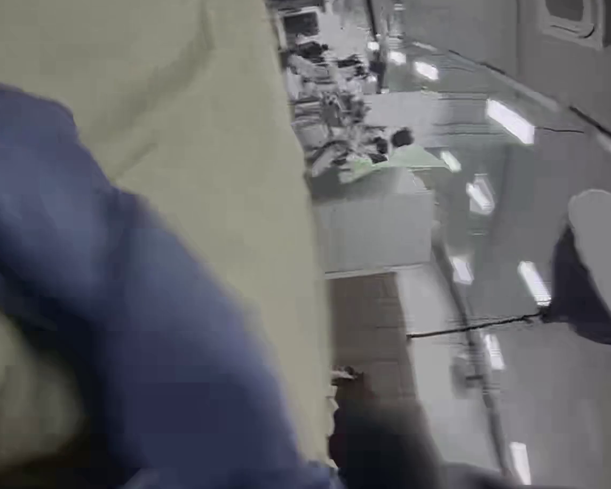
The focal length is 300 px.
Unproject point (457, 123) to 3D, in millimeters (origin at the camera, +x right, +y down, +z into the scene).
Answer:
(3150, -2469, 5515)

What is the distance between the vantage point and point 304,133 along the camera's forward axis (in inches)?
144.28

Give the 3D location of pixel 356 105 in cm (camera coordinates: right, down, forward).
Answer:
(55.1, -142.7, 293.0)

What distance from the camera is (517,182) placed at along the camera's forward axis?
5739 mm

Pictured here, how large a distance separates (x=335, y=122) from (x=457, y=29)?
513.4 centimetres

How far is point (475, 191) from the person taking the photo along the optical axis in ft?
23.071

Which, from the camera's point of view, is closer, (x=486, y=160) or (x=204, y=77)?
(x=204, y=77)

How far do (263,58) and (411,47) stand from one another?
7673 millimetres

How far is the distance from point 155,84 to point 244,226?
0.524ft

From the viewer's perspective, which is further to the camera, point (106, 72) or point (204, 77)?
point (204, 77)

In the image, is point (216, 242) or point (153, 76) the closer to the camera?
point (153, 76)

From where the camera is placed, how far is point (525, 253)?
18.626 feet

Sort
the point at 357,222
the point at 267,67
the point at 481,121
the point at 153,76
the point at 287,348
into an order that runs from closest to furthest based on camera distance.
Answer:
the point at 153,76 < the point at 287,348 < the point at 267,67 < the point at 357,222 < the point at 481,121

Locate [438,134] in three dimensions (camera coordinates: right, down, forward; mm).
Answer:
(2773, -2242, 5686)

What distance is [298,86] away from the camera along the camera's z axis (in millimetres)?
3763

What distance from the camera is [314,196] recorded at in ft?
11.818

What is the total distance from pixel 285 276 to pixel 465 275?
8.678m

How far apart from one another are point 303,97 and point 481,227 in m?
6.005

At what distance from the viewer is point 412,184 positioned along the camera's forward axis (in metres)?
3.536

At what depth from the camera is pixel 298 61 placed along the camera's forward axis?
324.9 cm

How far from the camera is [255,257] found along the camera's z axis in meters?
0.305

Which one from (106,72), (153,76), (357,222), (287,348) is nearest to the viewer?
(106,72)

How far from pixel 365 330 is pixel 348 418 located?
43.1 centimetres
